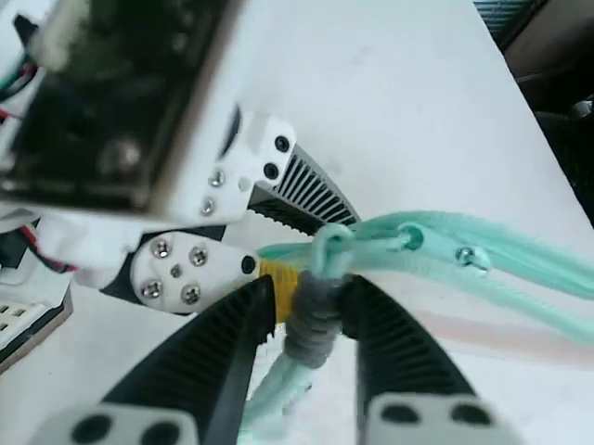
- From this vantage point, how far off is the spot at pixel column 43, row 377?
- 26.0 cm
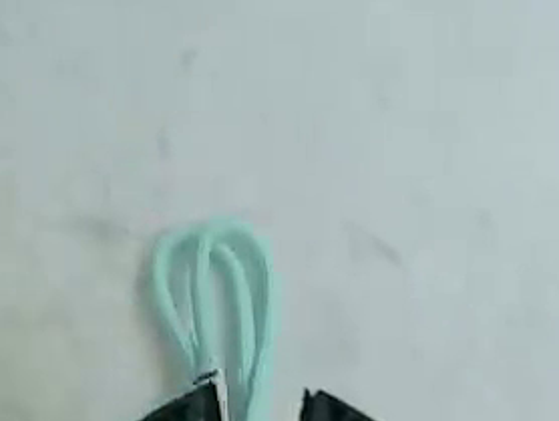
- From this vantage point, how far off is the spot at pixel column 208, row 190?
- 30.2 cm
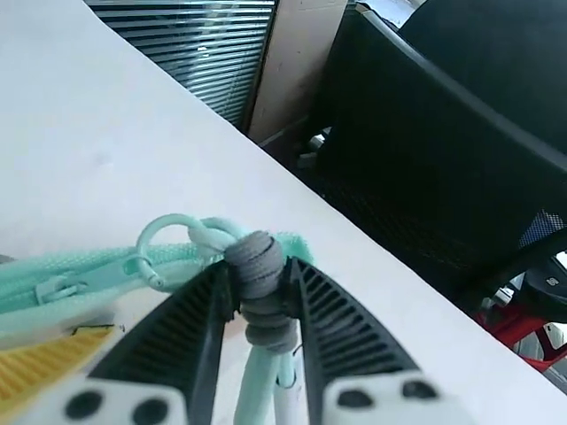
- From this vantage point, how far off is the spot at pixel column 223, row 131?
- 64.9 cm
